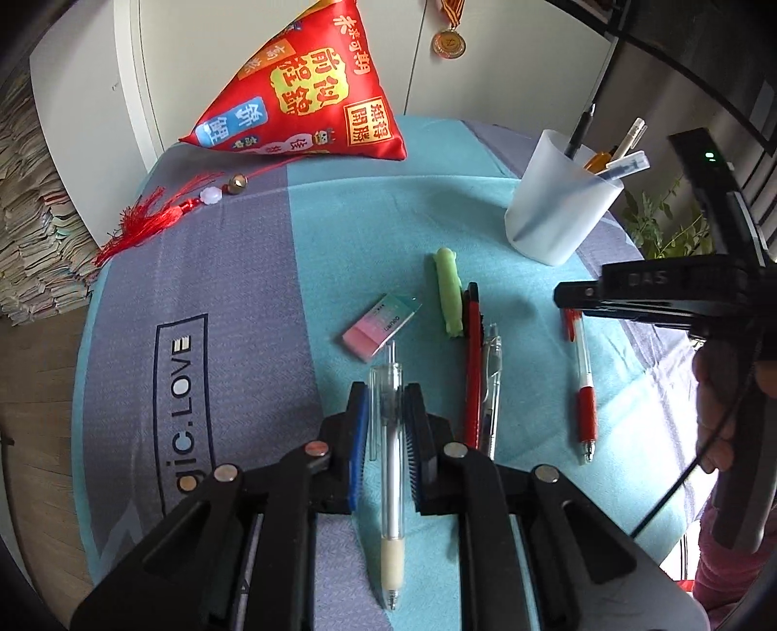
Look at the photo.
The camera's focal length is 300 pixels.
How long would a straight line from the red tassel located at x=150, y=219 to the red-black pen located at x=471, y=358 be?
~27.4 centimetres
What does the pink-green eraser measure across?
~2.1 centimetres
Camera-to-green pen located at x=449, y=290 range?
~18.5 centimetres
